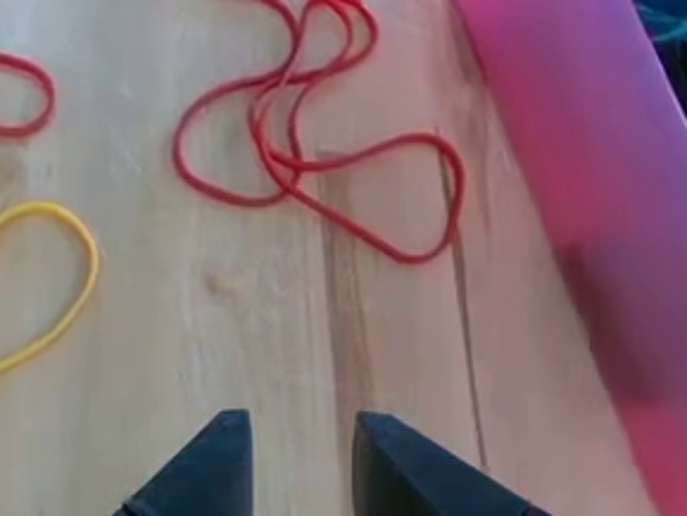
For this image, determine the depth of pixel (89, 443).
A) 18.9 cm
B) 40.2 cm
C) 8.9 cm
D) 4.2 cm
A
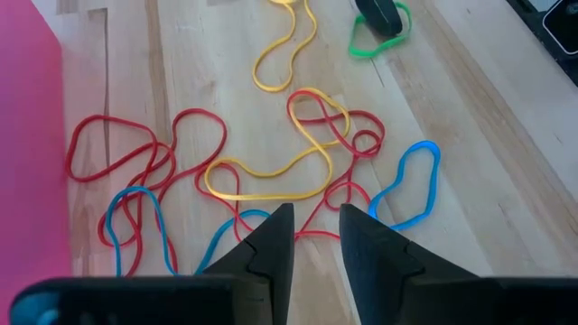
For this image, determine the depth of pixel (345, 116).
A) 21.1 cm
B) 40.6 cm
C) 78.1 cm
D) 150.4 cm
A
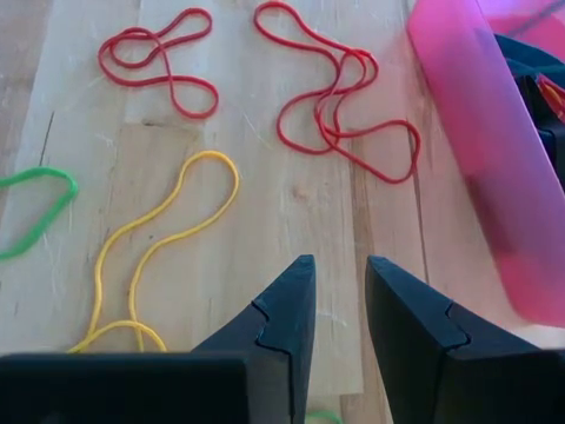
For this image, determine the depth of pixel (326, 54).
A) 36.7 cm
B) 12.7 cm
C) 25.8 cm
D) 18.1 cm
C
